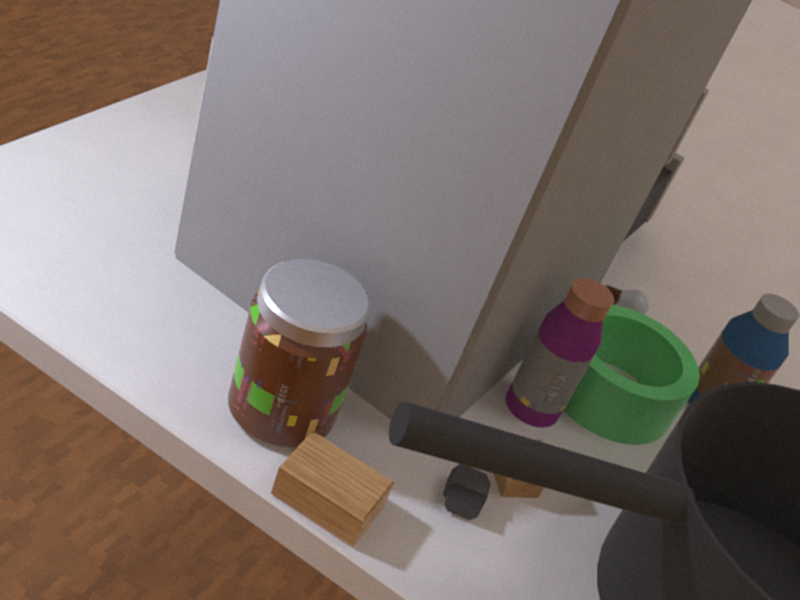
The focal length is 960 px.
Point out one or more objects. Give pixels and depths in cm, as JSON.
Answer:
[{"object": "block", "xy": [332, 488], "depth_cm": 55.7}]

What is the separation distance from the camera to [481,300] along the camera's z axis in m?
0.570

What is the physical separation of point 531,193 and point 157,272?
307 mm

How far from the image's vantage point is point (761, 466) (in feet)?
2.135

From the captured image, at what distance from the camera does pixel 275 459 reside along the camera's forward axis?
0.597 metres

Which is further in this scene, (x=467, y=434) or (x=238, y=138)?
(x=238, y=138)

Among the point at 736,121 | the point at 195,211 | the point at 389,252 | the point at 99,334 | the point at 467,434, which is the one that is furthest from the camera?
the point at 736,121

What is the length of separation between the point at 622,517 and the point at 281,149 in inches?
12.40

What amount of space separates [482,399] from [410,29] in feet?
0.930

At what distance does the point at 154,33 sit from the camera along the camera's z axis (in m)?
2.481

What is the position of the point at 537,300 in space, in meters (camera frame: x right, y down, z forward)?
(0.095, 0.000, 0.665)

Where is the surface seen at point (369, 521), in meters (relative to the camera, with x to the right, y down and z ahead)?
(-0.018, 0.131, 0.566)

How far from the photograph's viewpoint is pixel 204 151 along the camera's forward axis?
0.656 meters

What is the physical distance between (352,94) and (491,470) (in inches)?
9.33

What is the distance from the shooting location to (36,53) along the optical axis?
223.8 centimetres

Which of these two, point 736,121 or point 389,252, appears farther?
point 736,121

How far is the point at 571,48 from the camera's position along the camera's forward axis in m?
0.478

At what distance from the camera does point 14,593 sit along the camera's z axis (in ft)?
4.005
